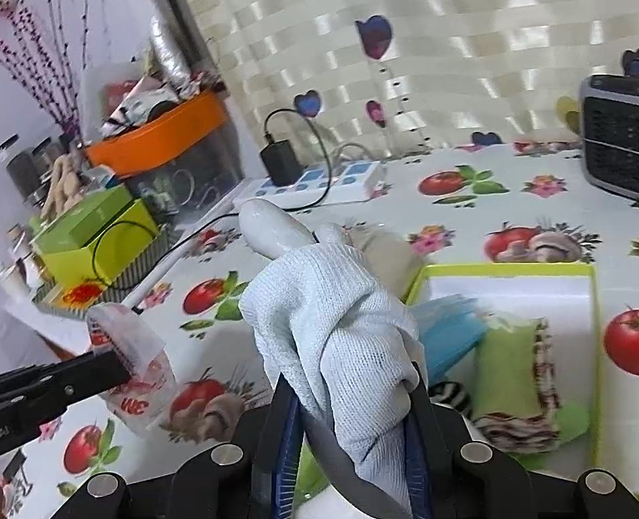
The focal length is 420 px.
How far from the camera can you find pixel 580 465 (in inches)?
7.61

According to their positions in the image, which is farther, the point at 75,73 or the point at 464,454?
the point at 75,73

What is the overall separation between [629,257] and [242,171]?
74.6cm

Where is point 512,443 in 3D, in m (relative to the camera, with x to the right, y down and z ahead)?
(0.108, 0.104, 0.199)

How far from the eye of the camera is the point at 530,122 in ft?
1.682

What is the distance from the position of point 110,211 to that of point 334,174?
40.0 centimetres

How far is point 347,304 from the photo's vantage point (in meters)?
0.101

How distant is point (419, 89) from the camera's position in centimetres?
55.0

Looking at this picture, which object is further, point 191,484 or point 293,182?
point 293,182

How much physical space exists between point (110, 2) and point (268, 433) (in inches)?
39.03

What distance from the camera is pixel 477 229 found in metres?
0.428

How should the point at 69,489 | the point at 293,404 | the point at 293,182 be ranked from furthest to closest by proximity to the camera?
the point at 293,182 > the point at 69,489 > the point at 293,404

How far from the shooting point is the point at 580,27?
1.263 feet

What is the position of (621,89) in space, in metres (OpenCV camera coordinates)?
(0.298, -0.174, 0.308)

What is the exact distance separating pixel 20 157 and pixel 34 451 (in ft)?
3.000

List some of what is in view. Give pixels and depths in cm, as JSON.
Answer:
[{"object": "blue cloth", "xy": [448, 334], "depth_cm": 24.1}, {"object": "grey mini heater", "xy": [627, 149], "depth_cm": 32.9}, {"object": "bunched light grey work glove", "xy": [342, 331], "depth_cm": 9.8}, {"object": "orange bin", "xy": [160, 132], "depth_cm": 65.1}, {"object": "green folded cloth", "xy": [512, 371], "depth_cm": 21.7}]

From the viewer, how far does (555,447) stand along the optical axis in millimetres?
189

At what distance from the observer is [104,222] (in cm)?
65.6
